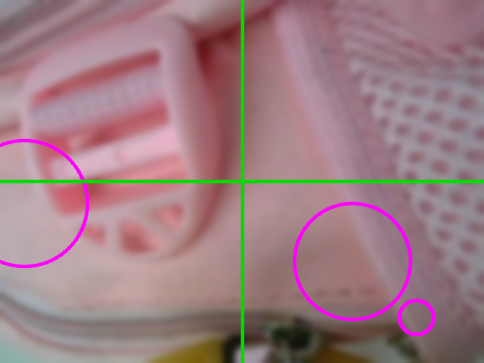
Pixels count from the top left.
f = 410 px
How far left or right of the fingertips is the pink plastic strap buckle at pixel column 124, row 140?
2.3 cm to the left

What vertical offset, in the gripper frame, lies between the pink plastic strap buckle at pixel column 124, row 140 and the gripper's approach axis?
5.3 cm up

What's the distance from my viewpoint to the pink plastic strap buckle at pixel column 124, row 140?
6.8 cm

